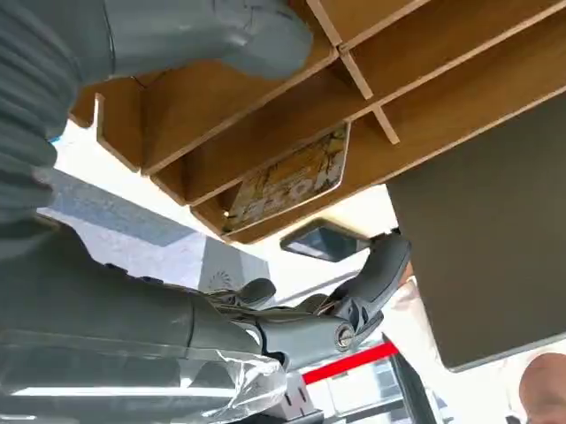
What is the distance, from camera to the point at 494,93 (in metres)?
0.153

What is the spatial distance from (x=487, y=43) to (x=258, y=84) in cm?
8.7

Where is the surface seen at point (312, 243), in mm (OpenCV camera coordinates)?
(44, 46, 554)

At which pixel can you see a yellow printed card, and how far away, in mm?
[287, 181], 152 mm

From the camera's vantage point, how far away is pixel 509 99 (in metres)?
0.149

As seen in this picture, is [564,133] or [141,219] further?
[141,219]

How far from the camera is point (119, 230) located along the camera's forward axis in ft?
5.765

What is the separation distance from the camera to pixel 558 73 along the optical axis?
14.2cm

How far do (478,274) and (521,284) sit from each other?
0.025m

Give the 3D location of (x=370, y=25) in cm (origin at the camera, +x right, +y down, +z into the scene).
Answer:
(3.0, -6.5, 13.1)

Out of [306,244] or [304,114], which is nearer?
[304,114]

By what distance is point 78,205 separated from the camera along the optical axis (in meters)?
1.526

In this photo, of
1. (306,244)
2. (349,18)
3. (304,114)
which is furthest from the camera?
(306,244)

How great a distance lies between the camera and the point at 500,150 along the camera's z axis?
275 millimetres

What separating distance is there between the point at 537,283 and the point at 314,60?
16.9cm

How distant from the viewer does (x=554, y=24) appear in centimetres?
14.9

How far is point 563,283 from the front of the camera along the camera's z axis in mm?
189

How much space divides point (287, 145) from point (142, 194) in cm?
24.6

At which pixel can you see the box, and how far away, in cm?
(433, 98), 16.8 cm
